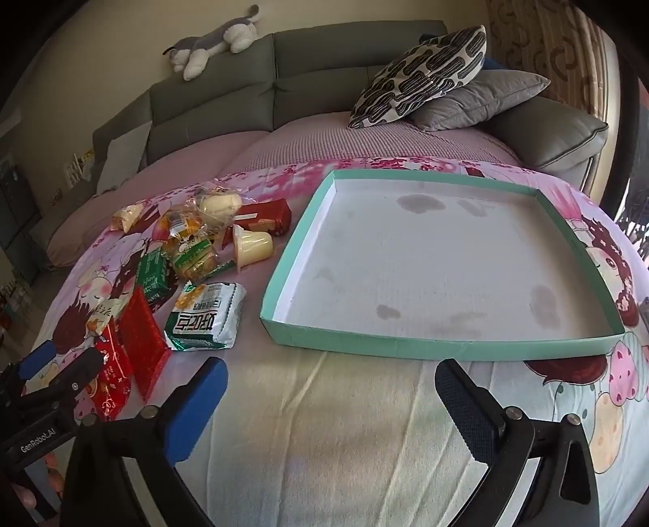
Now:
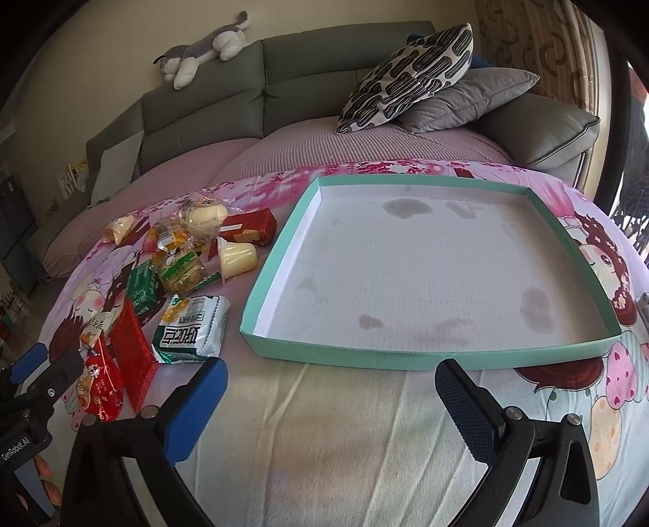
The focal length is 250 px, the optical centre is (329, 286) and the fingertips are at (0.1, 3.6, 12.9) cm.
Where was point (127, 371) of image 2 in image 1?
[136, 358]
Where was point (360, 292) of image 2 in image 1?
[377, 283]
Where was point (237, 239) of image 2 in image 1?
[253, 228]
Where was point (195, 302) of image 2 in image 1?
[211, 288]
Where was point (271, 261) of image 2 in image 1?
[289, 250]
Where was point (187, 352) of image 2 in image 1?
[202, 338]
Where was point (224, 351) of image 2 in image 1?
[240, 339]
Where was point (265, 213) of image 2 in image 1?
[281, 204]
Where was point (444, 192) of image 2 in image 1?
[456, 190]
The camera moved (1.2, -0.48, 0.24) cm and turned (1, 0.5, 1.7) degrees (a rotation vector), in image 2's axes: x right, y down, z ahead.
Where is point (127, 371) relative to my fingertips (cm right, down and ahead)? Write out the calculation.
Same point in image 1: (136, 358)
Lens distortion: too large to triangulate
Depth by eye ≈ 15.8 cm
Right of the camera ≈ -17.9 cm
Down from the camera ≈ 7.6 cm
Offset = (right, down, depth) - fingertips = (-17.9, 7.6, 15.8) - (0.1, 3.6, 12.9) = (-18.0, 4.0, 2.9) cm
Between the fingers? no
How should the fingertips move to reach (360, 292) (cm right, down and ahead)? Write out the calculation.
Same point in image 1: (377, 283)
Lens distortion: small
Without the rotation = (377, 283) rotated by (-1, -0.5, -1.7) degrees = (375, 286)
Shift in x = 375 - 360 = 15 px
Pixels from centre = 375 - 329 = 46 px
Depth = (focal length × move right - pixels from centre × move ahead) / shift = (250 × 1.2 - 46 × 0.24) / 15 = (300 - 11.04) / 15 = 288.96 / 15 = 19.3 cm
Right of the camera = (x - centre x) × depth / focal length = (360 - 329) × 19.3 / 250 = 2.4 cm
Down from the camera = (y - centre y) × depth / focal length = (292 - 286) × 19.3 / 250 = 0.5 cm
Offset = (right, down, depth) - fingertips = (2.4, 0.5, 19.3) - (0.1, 3.6, 12.9) = (2.3, -3.1, 6.4) cm
Between the fingers? no
